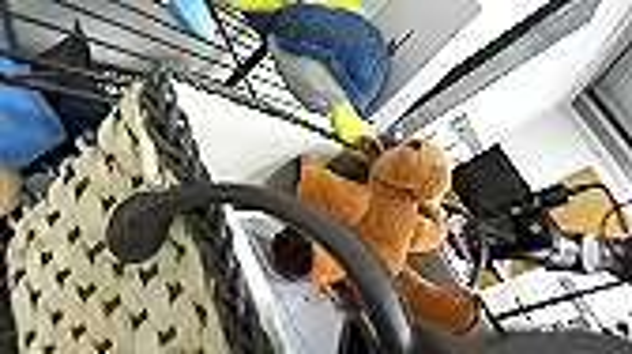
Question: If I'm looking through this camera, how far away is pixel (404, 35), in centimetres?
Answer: 48.7 centimetres

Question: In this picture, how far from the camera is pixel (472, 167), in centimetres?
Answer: 186.8 centimetres

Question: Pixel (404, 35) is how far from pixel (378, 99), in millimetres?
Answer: 97 millimetres

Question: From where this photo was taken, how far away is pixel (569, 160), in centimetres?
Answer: 310.8 centimetres

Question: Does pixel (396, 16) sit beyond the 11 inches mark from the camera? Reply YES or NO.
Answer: YES

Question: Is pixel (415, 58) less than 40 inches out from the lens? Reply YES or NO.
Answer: YES

